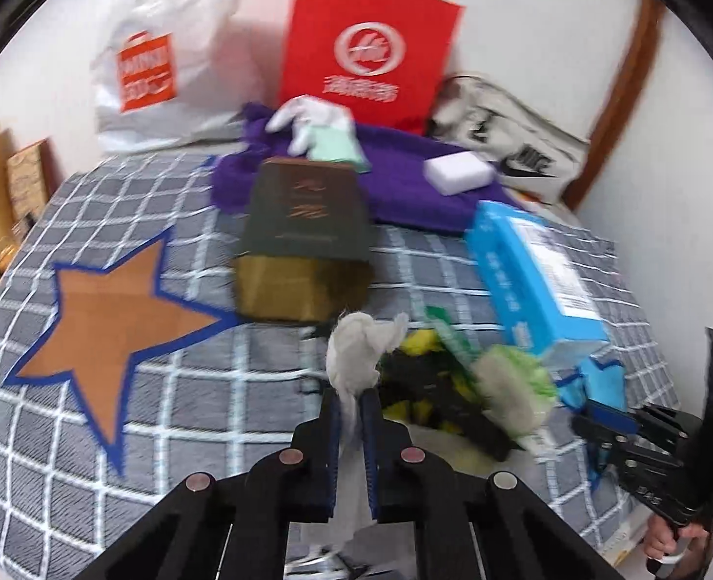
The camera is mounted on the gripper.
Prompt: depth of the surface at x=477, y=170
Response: 36.0 cm

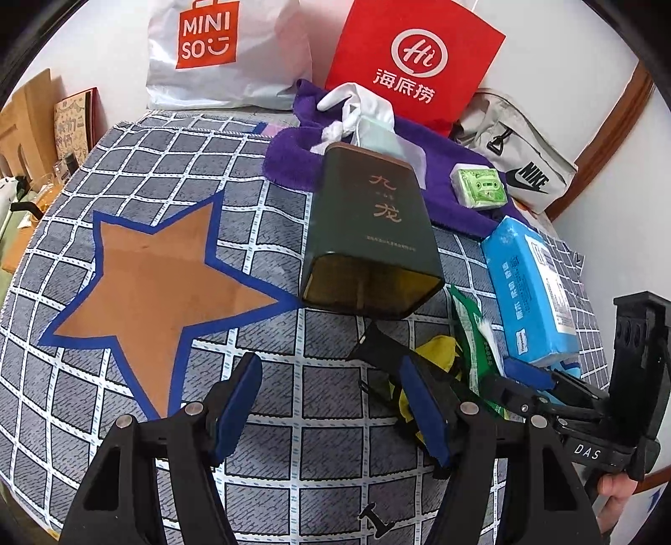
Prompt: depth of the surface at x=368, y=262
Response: 13.0 cm

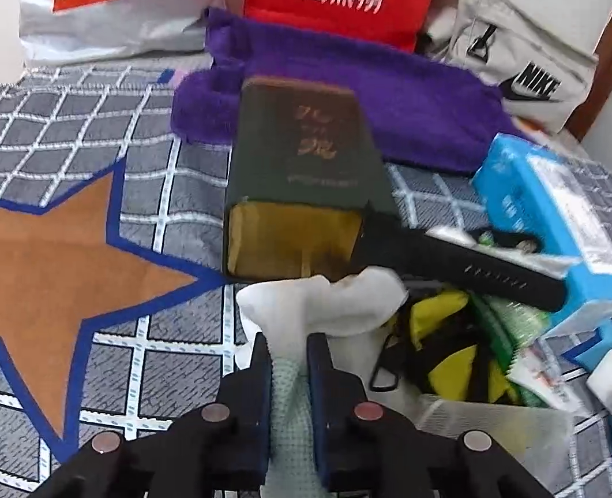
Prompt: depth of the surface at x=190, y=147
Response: 24.0 cm

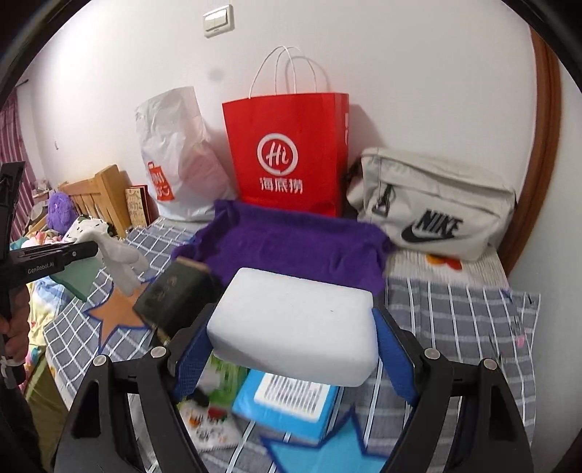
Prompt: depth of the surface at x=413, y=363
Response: 6.3 cm

